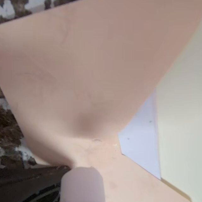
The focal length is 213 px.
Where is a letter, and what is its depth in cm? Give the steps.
Position in the image: (141, 139)
Edges: (119, 137), (157, 135)
Size in pixels = √((157 - 119)² + (137 - 135)²) = 38 px
Actual size ≈ 2.5 cm
Distance = focal length · actual size / size in pixels = 213 · 2.5 / 38 = 14.0 cm
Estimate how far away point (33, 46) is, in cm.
11.1
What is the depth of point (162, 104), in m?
0.123
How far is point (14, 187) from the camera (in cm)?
11.8
